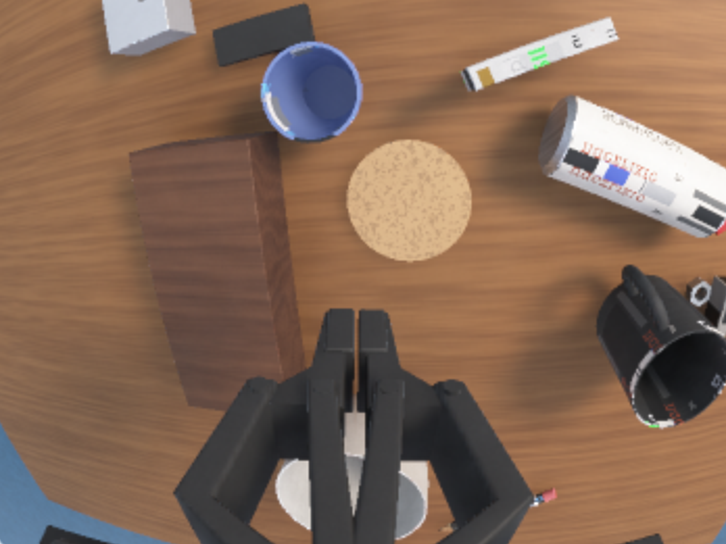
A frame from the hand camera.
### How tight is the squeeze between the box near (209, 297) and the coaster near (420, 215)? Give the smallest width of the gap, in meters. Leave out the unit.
0.047

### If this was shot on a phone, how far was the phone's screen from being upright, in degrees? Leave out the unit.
65

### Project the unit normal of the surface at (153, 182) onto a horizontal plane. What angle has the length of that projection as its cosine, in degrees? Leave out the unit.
90

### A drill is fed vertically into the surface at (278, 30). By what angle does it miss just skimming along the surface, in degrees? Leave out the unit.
90

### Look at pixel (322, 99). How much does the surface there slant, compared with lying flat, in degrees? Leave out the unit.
0

